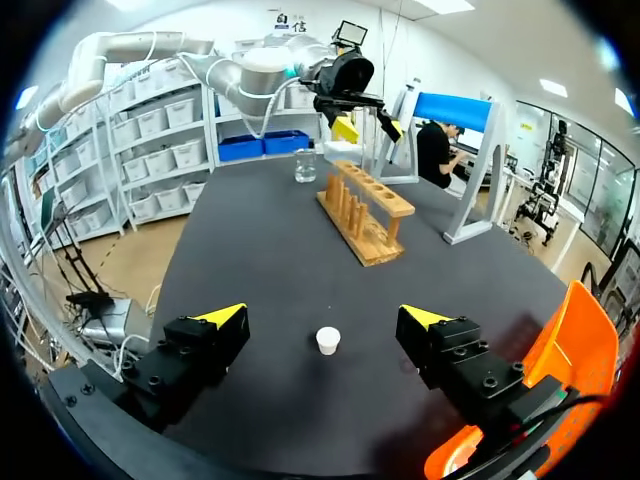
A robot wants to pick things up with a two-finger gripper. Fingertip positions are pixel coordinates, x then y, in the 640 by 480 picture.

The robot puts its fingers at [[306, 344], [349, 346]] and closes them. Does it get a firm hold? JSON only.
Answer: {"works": true}

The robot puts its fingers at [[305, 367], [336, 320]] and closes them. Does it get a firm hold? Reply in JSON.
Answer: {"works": true}

